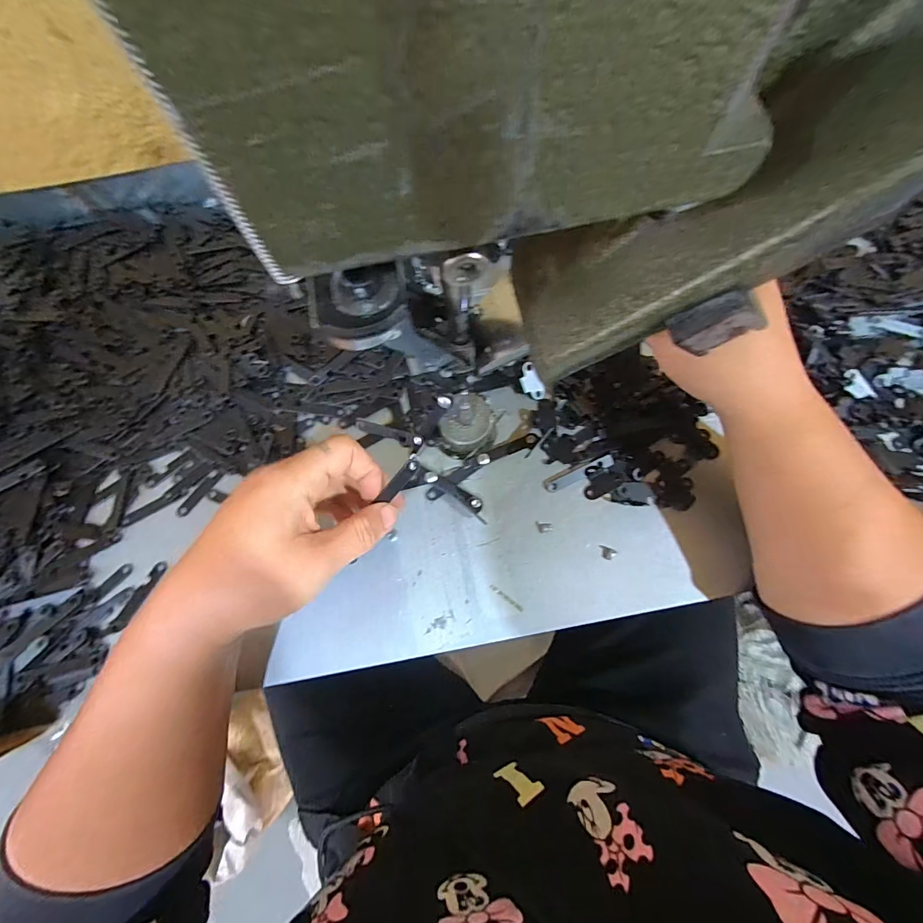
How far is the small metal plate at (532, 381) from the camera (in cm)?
31.2
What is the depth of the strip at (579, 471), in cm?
30.2
